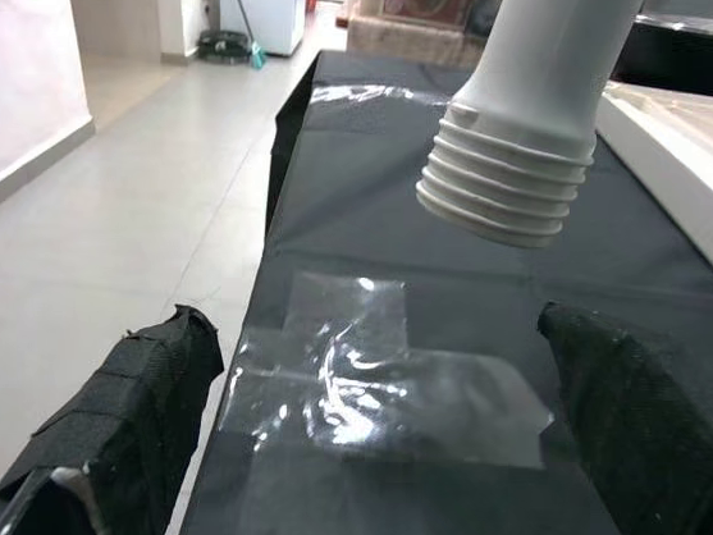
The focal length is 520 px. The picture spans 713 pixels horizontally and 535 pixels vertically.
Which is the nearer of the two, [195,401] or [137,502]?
[137,502]

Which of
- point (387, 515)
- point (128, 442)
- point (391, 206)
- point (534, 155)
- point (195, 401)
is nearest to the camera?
point (128, 442)

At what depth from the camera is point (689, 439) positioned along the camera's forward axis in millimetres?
66

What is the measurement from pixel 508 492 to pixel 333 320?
103 mm

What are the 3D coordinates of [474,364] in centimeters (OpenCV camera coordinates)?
(5.0, 4.1, 22.4)

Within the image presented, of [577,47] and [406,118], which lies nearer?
[577,47]

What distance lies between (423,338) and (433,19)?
1015mm

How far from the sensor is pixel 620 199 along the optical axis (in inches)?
15.59

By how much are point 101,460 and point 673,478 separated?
7.1cm

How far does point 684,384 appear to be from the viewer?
70mm

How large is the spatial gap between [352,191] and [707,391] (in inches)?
11.67

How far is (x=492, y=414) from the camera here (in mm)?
201

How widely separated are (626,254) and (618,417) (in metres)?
0.274

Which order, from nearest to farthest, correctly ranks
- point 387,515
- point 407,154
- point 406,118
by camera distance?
point 387,515, point 407,154, point 406,118

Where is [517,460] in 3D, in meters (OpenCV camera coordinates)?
(0.057, 0.068, 0.184)

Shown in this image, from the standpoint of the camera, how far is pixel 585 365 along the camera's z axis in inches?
3.53

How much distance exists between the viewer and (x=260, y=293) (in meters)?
0.248

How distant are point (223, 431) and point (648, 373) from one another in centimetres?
14.3

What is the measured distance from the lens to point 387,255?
29.0 centimetres

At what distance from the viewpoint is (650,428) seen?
72 millimetres

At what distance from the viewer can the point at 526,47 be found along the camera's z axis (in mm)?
140

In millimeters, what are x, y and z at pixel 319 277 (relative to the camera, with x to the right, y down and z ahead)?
(-19, 5, 265)
